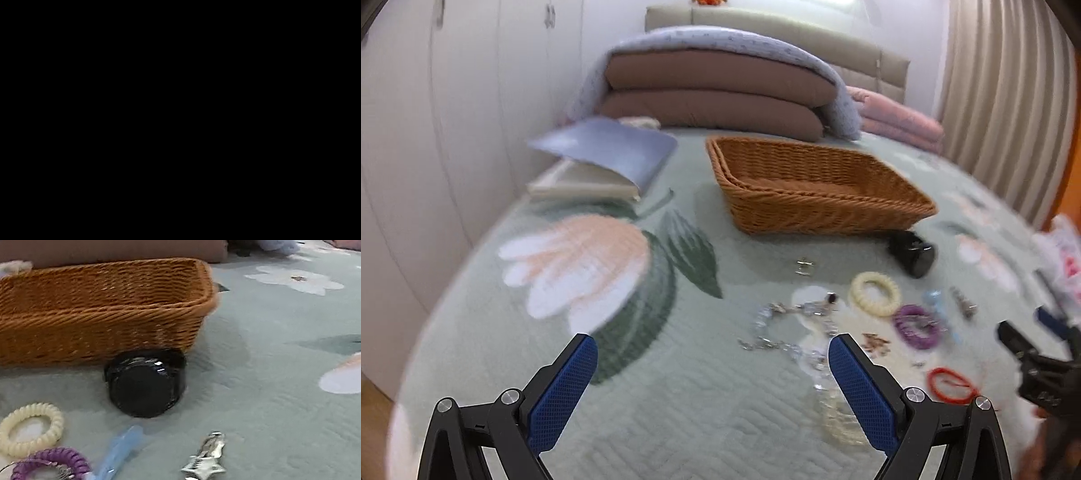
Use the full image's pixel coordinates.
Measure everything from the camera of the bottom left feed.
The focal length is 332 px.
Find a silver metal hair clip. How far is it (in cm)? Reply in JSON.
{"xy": [204, 464], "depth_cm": 19.3}
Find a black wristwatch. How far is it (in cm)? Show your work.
Location: (146, 382)
Edge pixels: (106, 385), (185, 382)
Apparent size = √((185 − 106)² + (385 − 382)²) = 79 px
Physical size ≈ 5.8 cm
Distance = focal length × physical size / apparent size = 332 × 5.8 / 79 = 24.4 cm
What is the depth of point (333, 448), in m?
0.218
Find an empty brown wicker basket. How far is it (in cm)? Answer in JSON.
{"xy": [80, 316], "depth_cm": 23.7}
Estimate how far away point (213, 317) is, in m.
0.407
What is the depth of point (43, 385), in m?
0.264
